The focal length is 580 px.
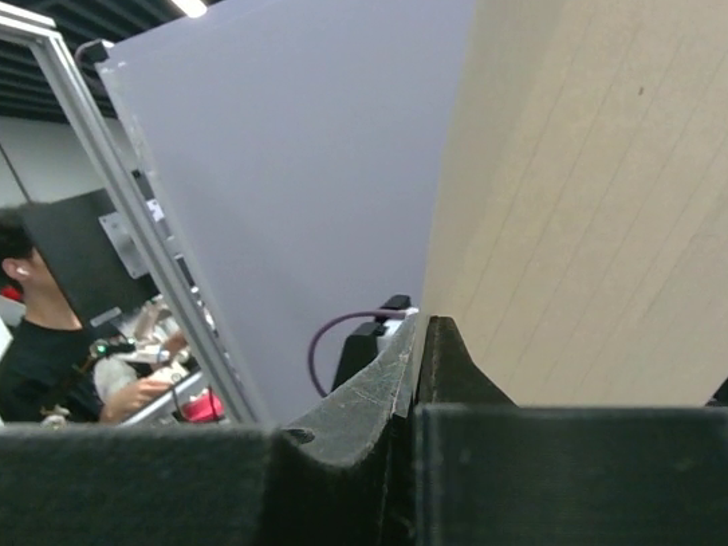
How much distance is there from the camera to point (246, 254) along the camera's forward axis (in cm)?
95.6

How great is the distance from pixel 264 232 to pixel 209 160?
140 millimetres

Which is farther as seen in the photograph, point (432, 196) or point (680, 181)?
point (432, 196)

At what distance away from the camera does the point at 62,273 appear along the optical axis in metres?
0.999

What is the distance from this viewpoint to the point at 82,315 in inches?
39.50

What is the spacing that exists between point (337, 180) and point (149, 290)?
0.407m

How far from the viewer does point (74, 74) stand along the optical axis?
0.846 metres

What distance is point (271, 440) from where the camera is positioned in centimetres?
3.6

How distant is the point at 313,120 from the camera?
90.7cm

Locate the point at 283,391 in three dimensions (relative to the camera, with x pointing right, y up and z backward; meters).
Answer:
(-0.125, -0.189, -0.973)

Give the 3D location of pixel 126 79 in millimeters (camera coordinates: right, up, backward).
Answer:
(-362, 300, -952)

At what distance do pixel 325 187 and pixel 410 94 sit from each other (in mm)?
193

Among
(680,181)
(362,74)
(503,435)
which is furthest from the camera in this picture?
(362,74)

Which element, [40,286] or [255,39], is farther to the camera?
[40,286]

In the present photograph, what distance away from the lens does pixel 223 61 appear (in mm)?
923

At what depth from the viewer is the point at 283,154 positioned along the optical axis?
3.028 ft

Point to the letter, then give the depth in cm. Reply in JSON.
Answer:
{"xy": [680, 175], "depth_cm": 15.5}

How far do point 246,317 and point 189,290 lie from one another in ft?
0.341
